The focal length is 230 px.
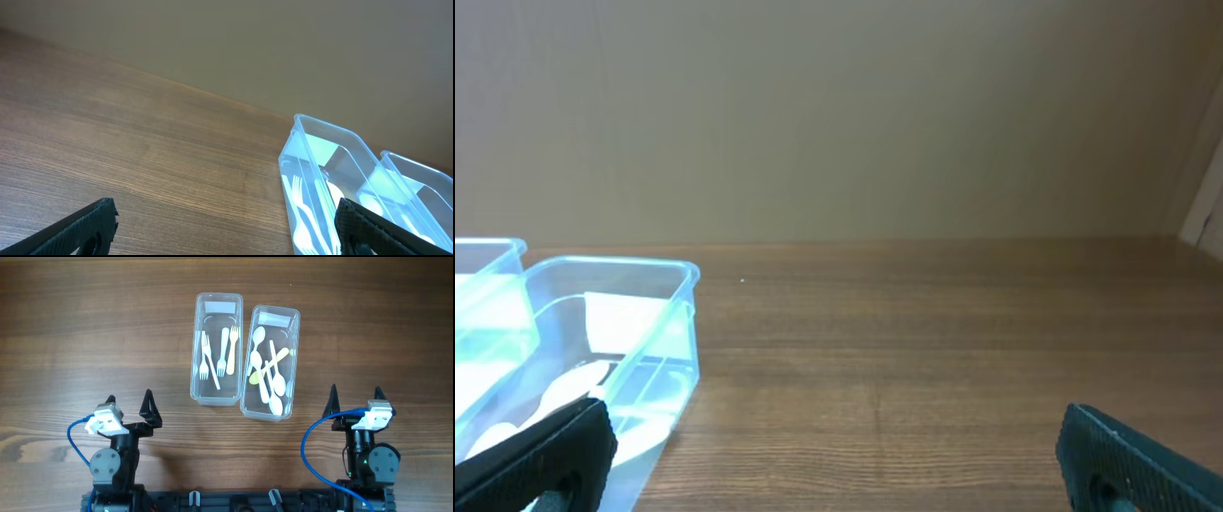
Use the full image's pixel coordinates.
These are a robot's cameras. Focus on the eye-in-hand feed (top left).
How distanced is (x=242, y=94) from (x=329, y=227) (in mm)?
436

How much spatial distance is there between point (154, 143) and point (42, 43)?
0.428 meters

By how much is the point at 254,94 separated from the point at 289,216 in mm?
364

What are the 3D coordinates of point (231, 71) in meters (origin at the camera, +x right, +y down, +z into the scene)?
(0.011, -0.147, 0.593)

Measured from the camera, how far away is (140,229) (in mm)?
254

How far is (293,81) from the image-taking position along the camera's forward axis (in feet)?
1.967

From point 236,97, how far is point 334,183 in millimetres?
325

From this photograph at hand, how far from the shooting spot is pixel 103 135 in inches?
14.02

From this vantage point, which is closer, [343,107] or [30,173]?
[30,173]

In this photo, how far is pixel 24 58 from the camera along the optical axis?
1.525 ft

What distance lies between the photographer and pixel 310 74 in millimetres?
586

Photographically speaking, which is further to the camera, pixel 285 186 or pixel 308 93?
pixel 308 93

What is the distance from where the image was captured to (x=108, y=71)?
53.4cm

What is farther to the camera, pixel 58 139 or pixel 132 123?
pixel 132 123

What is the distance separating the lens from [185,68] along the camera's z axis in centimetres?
59.5

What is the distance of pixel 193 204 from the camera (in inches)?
12.01

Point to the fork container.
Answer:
[311, 141]

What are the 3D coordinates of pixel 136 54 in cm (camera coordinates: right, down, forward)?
(-23.0, -18.8, 58.1)
